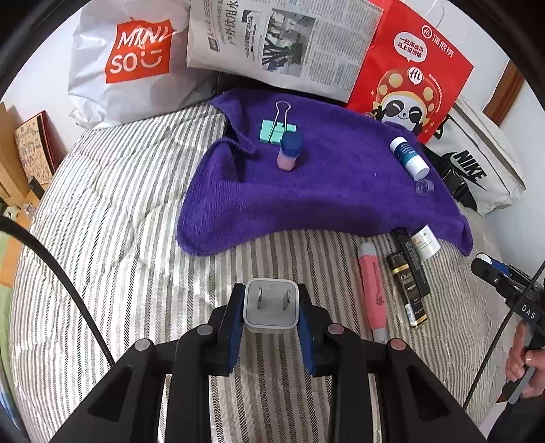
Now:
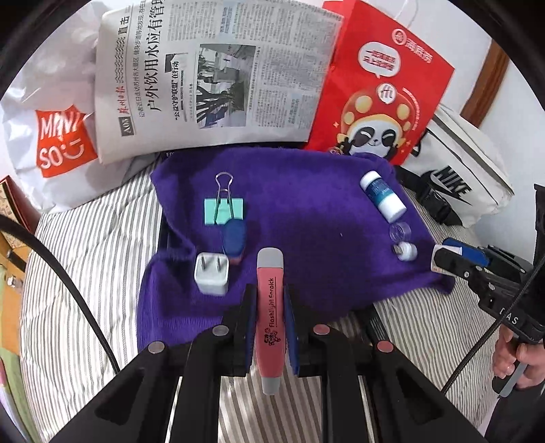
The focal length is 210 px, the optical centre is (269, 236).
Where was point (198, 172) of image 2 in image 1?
[254, 106]
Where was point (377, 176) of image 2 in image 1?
[405, 140]
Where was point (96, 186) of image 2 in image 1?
[155, 103]
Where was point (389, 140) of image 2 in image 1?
[415, 117]
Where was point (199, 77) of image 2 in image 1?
[268, 32]
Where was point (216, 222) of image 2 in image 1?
[270, 141]
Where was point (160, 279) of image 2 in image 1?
[223, 157]
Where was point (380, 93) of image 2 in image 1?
[410, 74]
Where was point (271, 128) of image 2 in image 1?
[320, 84]
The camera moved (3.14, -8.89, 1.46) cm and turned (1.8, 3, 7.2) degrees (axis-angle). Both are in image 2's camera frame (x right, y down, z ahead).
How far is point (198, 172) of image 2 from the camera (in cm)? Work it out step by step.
Same point in image 1: (254, 106)
Lens distortion: too large to triangulate
Depth by eye ≈ 23.9 cm
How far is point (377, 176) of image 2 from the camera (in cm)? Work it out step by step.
Same point in image 1: (405, 140)
Lens distortion: too large to triangulate
Depth by eye ≈ 27.5 cm
